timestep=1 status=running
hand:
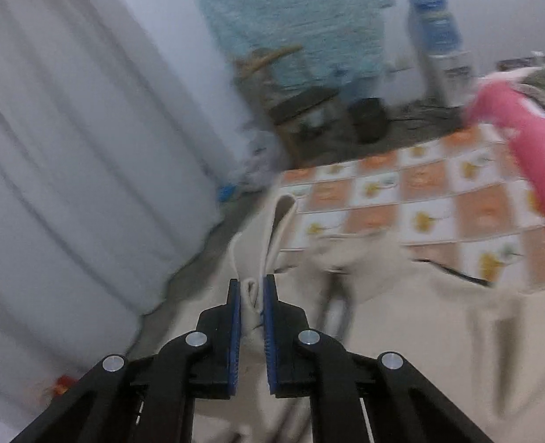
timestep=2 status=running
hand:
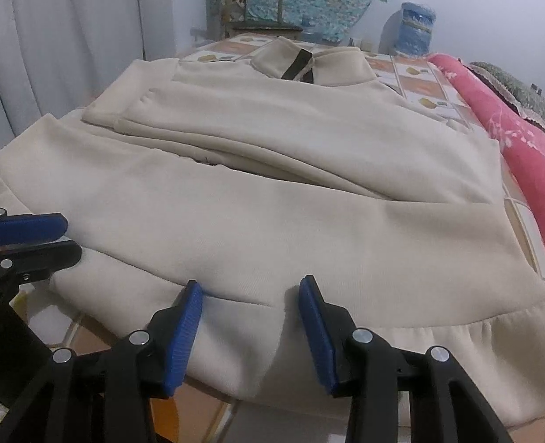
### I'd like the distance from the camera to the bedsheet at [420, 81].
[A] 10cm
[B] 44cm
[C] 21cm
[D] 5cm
B

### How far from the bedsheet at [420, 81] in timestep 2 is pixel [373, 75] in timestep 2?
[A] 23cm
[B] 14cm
A

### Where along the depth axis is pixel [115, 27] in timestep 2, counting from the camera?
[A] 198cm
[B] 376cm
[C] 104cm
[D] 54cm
C

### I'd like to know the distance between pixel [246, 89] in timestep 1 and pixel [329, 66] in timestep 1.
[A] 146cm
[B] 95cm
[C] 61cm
C

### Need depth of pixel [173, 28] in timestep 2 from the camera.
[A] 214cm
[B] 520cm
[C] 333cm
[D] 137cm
D

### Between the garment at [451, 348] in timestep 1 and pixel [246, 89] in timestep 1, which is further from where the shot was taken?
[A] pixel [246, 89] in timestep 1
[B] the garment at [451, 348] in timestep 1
A

